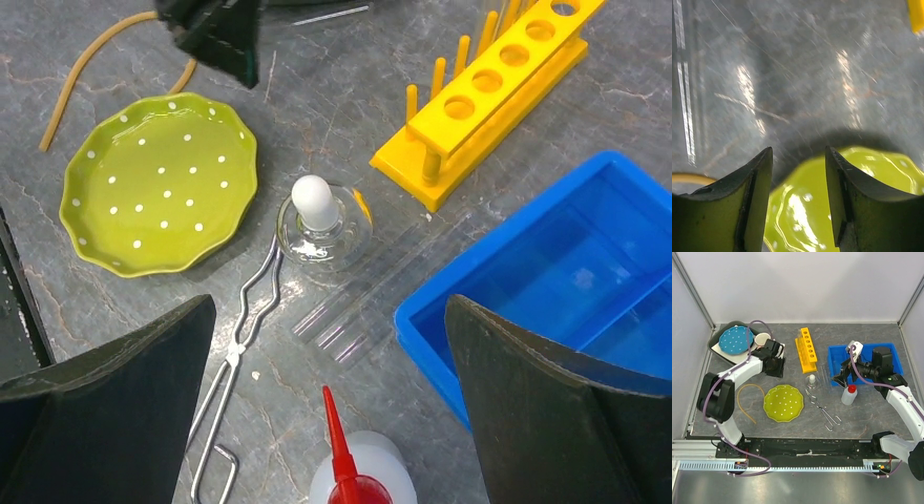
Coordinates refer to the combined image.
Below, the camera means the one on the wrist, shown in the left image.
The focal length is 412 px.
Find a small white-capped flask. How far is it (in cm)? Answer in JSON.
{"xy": [314, 215], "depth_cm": 28.5}
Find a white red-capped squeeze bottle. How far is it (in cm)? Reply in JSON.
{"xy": [357, 478], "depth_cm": 19.5}
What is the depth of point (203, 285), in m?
0.371
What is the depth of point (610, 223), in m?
0.315
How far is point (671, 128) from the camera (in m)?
0.374
